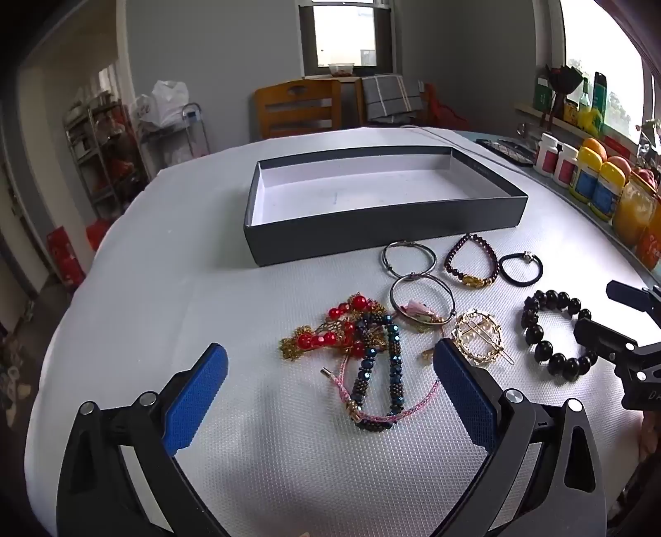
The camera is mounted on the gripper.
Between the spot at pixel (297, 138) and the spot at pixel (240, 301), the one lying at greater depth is the spot at pixel (297, 138).
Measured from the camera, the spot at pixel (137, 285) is 208 mm away.
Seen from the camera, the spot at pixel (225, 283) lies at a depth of 202 mm.
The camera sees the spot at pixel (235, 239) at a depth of 248 mm.
